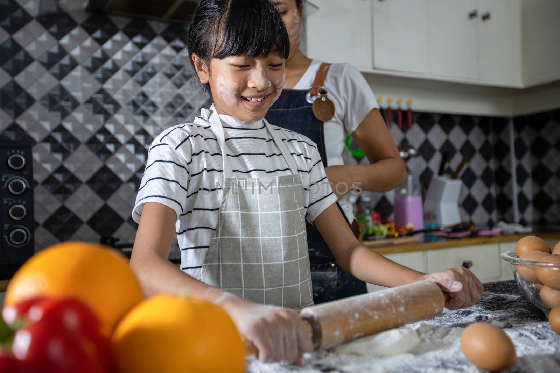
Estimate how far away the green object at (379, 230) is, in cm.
224.0
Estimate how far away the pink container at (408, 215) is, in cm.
249.6
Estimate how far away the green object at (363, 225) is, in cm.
223.8
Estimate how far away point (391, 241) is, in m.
2.076
